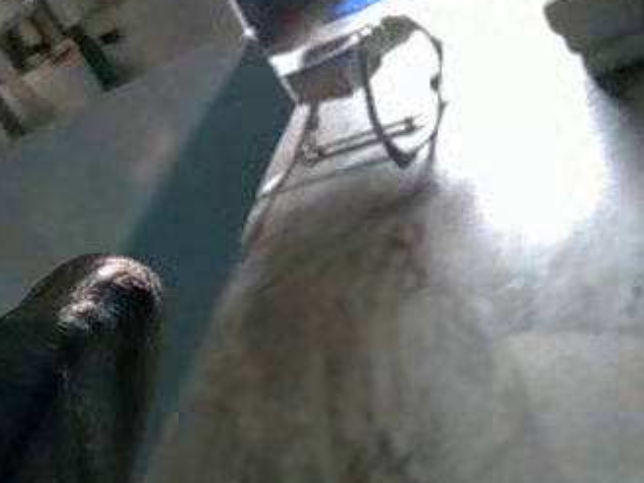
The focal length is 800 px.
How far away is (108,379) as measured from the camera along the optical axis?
8.4cm

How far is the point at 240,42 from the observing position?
0.383 metres

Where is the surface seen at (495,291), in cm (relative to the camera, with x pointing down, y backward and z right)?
(8.2, -128.2, 28.5)

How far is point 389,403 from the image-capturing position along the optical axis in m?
1.194

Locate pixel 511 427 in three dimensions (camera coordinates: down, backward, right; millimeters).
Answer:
(248, -1043, 254)

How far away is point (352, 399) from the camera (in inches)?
49.03

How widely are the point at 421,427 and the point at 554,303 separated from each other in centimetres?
28.0

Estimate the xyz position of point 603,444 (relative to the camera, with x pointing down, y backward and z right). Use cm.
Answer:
(25.0, -95.1, 34.7)

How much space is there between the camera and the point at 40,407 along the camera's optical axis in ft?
0.222

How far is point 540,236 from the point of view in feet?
4.384

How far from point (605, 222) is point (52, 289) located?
1.293 metres

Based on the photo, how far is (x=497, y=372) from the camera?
113.4 centimetres

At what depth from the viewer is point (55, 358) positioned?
73 millimetres

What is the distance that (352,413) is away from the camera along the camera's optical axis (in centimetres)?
122.0
